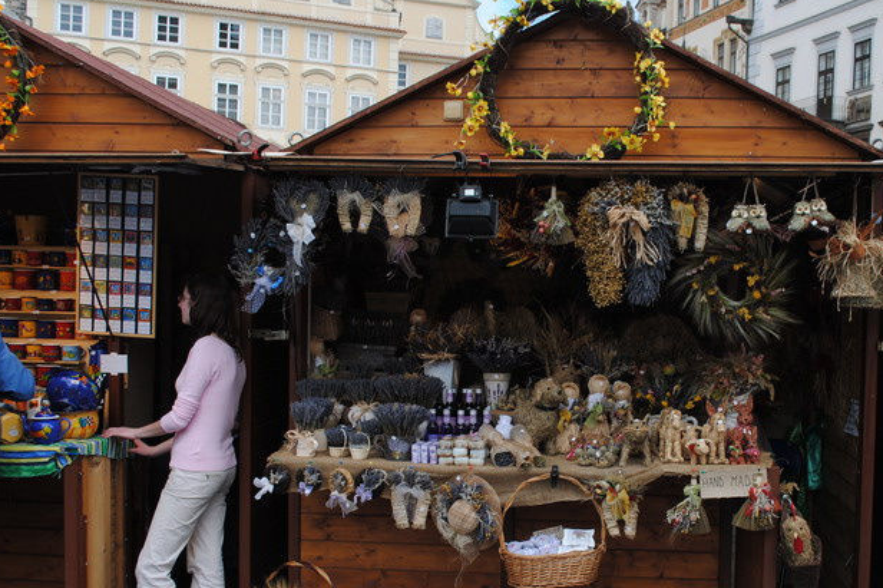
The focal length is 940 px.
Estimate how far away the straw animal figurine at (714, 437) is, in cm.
507.4
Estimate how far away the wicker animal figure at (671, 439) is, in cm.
507.8
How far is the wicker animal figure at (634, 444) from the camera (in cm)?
514.1
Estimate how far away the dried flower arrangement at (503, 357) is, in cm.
580.5
